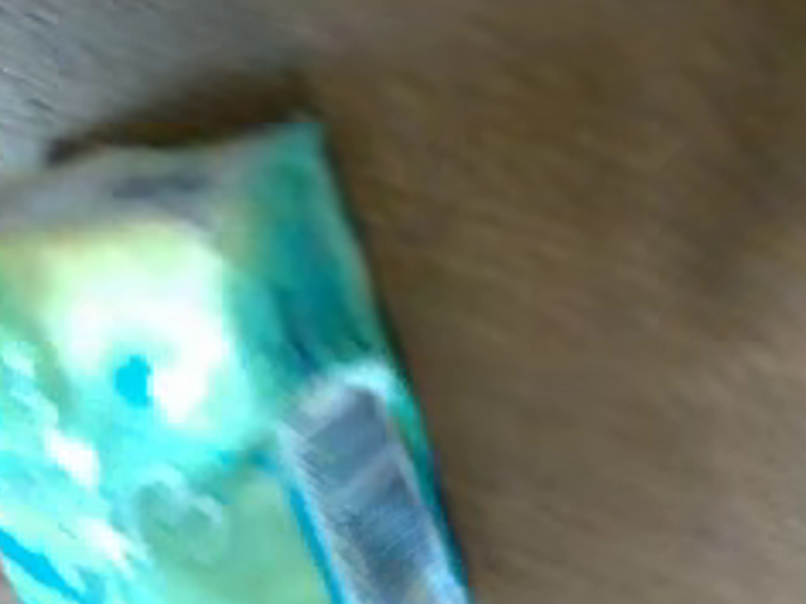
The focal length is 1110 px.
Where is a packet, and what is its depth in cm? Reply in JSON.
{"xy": [124, 302], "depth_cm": 10.5}
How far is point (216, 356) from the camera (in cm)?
10.5
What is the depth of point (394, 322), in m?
0.132
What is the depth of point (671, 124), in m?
0.107
